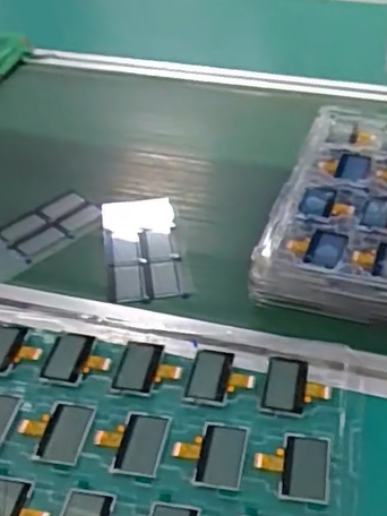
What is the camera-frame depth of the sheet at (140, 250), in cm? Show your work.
Edge pixels: (140, 199), (150, 300)
True size across the line of sight: about 9.5 cm
Size in pixels = sqrt((150 - 140)^2 + (300 - 199)^2) = 101 px
Focal length: about 660 px
Distance from the camera = focal length * true size / size in pixels = 660 * 9.5 / 101 = 62.1 cm
